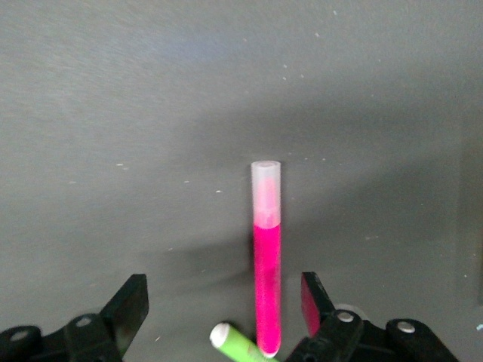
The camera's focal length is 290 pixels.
Q1. pointing at the pink marker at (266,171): required horizontal and vertical move
A1. right 2.3 cm, then up 6.9 cm

Q2. How far to go forward till I'm level with the pink marker?
A2. 0.6 cm

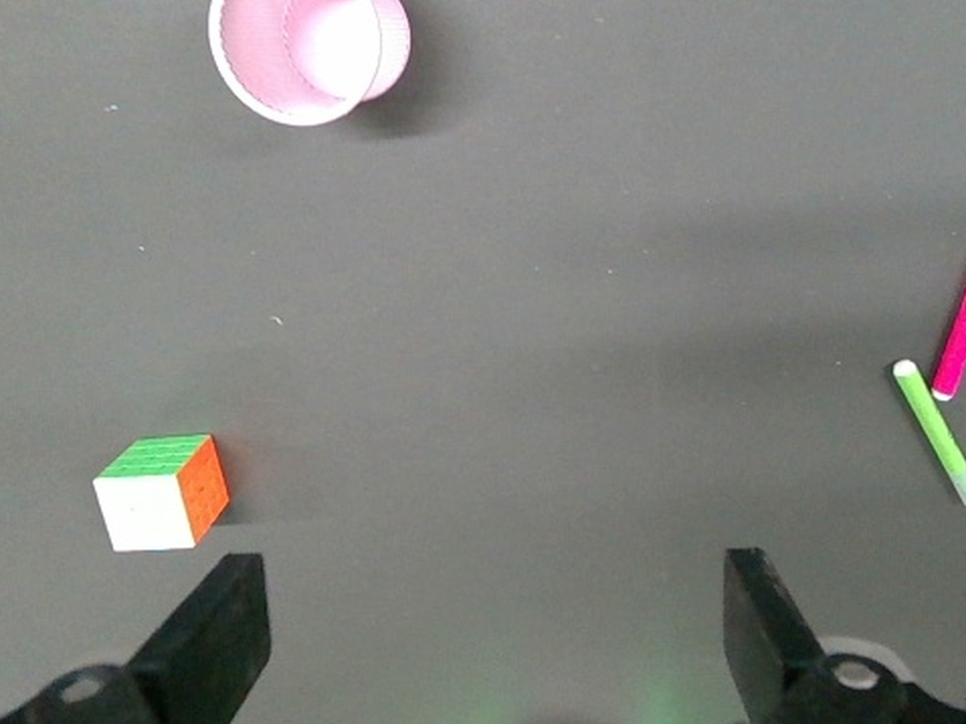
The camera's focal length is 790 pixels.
Q3. pointing at the pink cup: required horizontal and vertical move
A3. left 14.1 cm, then up 20.4 cm

Q4. How far to go forward till I'm level with the pink cup?
A4. 34.9 cm

